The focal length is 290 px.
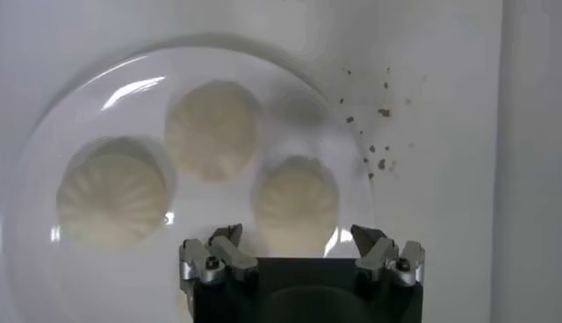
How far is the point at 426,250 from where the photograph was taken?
32.5cm

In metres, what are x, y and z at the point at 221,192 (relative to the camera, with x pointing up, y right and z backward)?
(-0.028, -0.060, -0.274)

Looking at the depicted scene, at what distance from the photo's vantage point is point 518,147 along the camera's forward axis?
1.123 feet

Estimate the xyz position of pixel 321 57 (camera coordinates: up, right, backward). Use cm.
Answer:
(10.7, 3.8, -29.2)

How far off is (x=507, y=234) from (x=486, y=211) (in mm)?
42

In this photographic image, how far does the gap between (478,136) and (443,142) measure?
0.157ft

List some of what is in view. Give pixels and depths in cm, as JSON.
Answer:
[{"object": "plate", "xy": [52, 140], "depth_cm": 22.5}]

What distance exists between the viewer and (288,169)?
0.932 feet

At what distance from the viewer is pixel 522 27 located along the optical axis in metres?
0.34

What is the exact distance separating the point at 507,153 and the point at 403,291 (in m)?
0.30

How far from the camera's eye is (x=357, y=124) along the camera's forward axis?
0.993 ft

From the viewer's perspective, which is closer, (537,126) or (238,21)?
(238,21)

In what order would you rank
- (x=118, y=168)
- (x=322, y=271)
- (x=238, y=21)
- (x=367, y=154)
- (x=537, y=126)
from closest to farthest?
(x=322, y=271), (x=118, y=168), (x=238, y=21), (x=367, y=154), (x=537, y=126)

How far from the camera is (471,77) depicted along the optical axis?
0.33m

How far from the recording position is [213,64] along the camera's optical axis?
252 mm

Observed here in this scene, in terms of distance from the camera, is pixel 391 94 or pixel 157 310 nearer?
pixel 157 310

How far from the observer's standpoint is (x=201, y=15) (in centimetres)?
26.7

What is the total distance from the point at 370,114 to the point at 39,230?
31.8 centimetres
